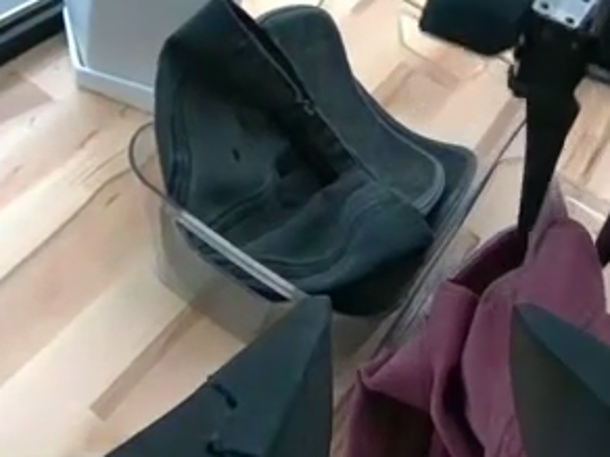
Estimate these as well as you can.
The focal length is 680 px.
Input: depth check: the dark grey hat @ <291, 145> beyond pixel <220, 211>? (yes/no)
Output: yes
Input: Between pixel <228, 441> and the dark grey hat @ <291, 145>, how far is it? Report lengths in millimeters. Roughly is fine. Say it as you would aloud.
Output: four hundred six millimetres
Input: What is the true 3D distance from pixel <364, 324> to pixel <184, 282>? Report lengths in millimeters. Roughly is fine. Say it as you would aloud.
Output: one hundred fifteen millimetres
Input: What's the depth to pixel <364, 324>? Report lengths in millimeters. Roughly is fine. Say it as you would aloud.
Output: four hundred twenty-seven millimetres
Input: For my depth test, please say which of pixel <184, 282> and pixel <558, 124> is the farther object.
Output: pixel <184, 282>
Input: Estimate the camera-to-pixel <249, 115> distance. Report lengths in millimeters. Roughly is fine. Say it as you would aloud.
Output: four hundred twenty-one millimetres
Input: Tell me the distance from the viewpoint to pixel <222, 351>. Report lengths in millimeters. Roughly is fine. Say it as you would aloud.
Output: four hundred twenty-one millimetres
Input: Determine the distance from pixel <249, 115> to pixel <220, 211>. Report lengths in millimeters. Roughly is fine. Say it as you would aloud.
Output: seventy-one millimetres
